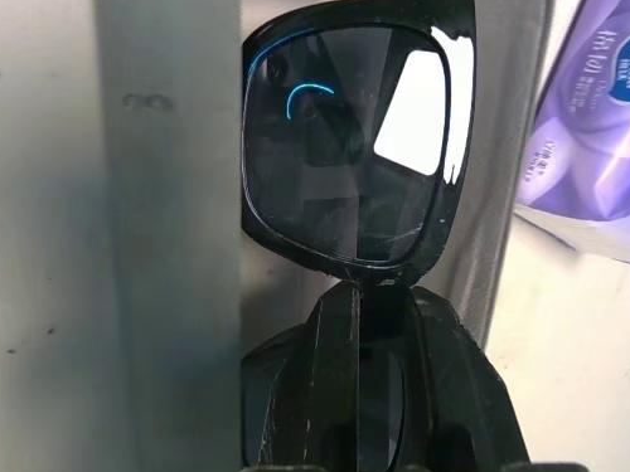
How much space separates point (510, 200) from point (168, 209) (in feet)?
0.262

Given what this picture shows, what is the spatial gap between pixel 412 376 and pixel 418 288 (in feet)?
0.085

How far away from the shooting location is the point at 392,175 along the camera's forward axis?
0.108m

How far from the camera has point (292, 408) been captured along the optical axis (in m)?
0.082

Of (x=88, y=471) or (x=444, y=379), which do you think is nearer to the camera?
(x=444, y=379)

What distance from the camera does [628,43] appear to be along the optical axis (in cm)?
18.3

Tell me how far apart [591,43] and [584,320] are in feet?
0.662

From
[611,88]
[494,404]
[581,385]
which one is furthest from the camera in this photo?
[581,385]

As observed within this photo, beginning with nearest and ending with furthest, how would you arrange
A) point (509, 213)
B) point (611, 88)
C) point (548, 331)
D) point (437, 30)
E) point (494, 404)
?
1. point (494, 404)
2. point (437, 30)
3. point (509, 213)
4. point (611, 88)
5. point (548, 331)

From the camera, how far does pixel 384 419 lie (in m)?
0.115

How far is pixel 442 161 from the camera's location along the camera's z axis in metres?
0.108

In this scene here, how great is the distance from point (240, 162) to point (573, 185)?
14.2 cm

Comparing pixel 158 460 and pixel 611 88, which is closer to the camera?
pixel 158 460

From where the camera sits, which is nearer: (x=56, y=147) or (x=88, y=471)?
(x=56, y=147)

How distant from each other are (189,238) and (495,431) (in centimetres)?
6.7

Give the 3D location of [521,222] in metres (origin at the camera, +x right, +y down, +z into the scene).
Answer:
(0.098, -0.007, 0.234)

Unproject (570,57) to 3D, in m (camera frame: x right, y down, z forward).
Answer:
(0.104, -0.073, 0.201)

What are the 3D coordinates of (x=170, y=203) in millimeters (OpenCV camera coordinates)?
(-28, -6, 99)

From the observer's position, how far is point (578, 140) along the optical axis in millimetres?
189

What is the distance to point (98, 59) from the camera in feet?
0.339

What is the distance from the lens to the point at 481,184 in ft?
0.409

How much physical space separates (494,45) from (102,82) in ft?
0.284

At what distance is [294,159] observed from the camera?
0.108 metres
